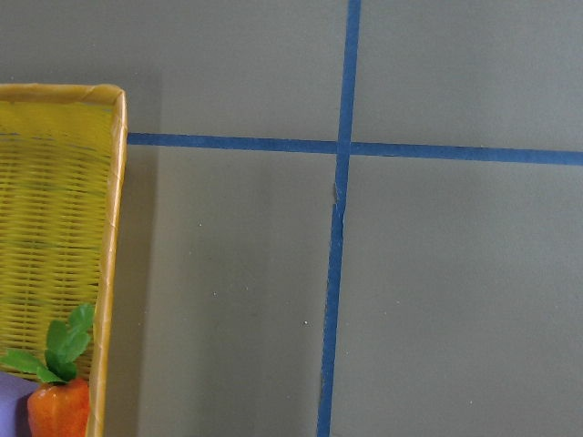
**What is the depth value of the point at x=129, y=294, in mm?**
Roughly 354 mm

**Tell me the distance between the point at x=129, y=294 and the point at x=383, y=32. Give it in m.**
Roughly 0.30 m

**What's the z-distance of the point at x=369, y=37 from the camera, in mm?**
Roughly 339 mm

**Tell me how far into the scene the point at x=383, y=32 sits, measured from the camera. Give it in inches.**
Roughly 13 in

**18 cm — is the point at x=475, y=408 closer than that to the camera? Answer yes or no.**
No

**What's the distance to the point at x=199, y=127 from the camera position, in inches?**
Roughly 14 in

